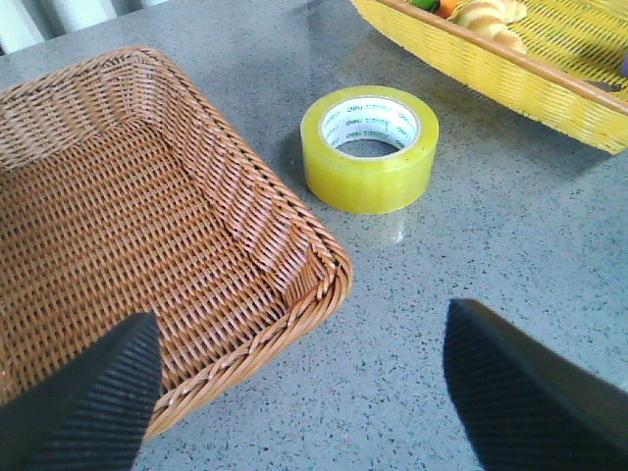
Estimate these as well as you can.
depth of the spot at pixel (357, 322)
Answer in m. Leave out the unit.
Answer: 0.331
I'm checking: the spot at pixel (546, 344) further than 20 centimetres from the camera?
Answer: Yes
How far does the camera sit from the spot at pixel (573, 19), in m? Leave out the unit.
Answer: 0.520
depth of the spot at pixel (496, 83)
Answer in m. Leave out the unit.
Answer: 0.440
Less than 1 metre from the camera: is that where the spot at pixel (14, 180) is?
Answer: Yes
